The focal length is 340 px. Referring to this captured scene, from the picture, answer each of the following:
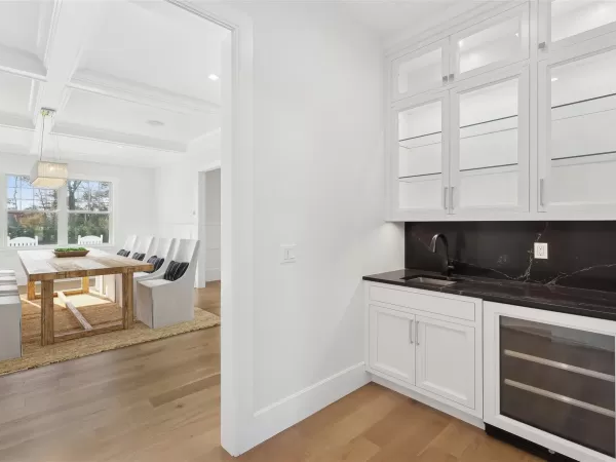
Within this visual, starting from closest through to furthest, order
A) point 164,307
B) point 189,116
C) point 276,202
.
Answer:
1. point 276,202
2. point 164,307
3. point 189,116

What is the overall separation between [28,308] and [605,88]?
6534mm

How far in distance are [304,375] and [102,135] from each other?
17.7 feet

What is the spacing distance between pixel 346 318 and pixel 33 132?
574 centimetres

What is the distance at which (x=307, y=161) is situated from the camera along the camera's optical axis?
2.21 m

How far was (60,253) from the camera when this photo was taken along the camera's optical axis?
495 centimetres

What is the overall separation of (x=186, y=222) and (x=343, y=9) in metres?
5.52

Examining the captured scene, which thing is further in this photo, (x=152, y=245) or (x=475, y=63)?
(x=152, y=245)

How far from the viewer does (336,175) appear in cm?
241

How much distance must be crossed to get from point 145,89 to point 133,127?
6.05 feet

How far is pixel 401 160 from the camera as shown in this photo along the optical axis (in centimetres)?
274

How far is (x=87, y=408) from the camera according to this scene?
227 centimetres

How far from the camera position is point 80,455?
1.80 metres

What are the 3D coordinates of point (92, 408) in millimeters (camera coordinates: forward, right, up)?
(2268, -1468, -1205)

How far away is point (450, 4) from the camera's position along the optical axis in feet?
7.73

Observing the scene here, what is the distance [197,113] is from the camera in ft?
14.8

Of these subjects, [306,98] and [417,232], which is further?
[417,232]

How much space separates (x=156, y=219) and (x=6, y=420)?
21.4ft

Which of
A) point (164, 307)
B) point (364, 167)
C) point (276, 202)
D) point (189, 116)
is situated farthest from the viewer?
point (189, 116)

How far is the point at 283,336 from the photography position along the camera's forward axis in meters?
2.07

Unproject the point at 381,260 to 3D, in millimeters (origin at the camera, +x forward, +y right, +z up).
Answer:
(2806, 592, -238)

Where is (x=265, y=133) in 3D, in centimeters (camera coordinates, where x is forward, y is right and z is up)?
(196, -25, 56)

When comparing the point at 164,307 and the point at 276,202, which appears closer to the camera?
the point at 276,202
